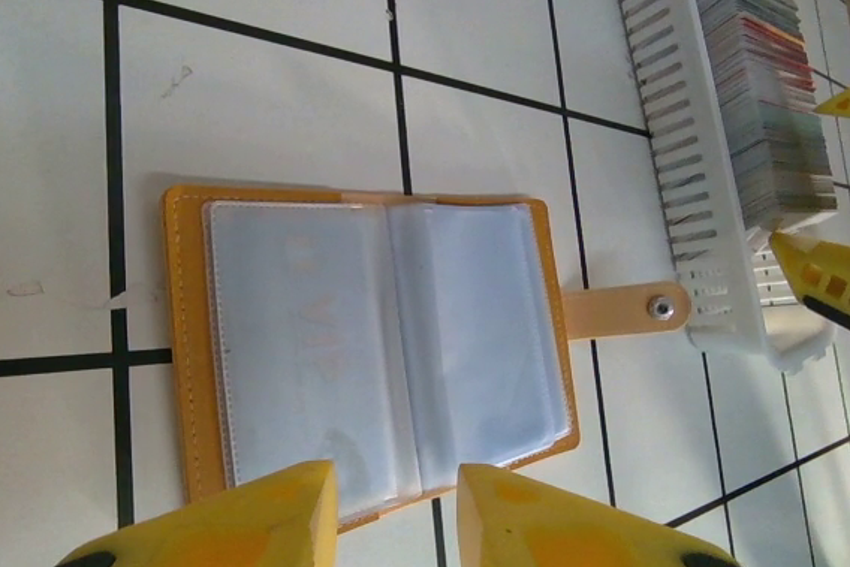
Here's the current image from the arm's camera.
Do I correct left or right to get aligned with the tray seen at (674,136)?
Right.
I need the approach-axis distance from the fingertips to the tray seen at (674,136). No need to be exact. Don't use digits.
Twenty-four centimetres.
